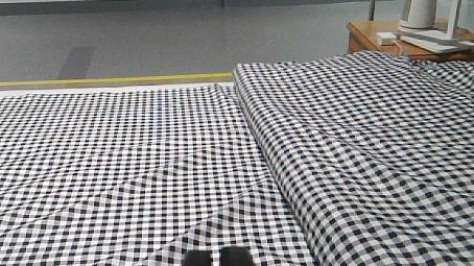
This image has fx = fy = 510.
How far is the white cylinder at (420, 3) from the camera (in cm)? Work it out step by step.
Real size ≈ 11.0 cm
Endpoints: (404, 1), (435, 5)
Apparent size = √((435 - 404)² + (5 - 1)²) = 31 px
Depth = focal length · real size / apparent size = 510 · 11.0 / 31 = 181.0 cm
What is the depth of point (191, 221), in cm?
90.6
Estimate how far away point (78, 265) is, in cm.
80.4
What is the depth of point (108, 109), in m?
1.381
